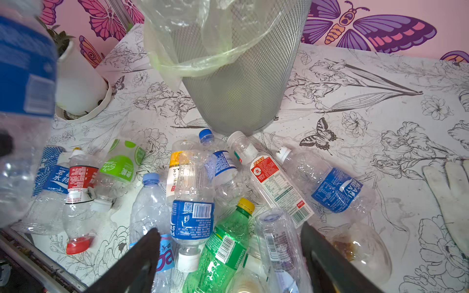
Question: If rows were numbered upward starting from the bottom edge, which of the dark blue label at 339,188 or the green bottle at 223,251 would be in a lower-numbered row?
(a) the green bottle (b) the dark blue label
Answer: a

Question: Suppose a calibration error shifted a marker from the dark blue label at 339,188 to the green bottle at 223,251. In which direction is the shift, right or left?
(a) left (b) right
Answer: a

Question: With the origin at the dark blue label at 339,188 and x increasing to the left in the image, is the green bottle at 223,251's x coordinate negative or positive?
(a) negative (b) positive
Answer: b

